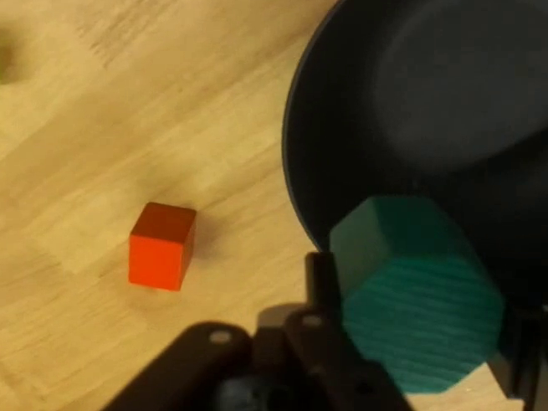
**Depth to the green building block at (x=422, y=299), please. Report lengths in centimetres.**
14.1 cm

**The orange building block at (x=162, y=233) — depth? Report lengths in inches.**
12.4 in

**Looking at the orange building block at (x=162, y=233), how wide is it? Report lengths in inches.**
1.2 in

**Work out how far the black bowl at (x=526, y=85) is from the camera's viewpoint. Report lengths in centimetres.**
28.3 cm

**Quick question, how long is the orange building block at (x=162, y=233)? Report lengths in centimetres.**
4.4 cm

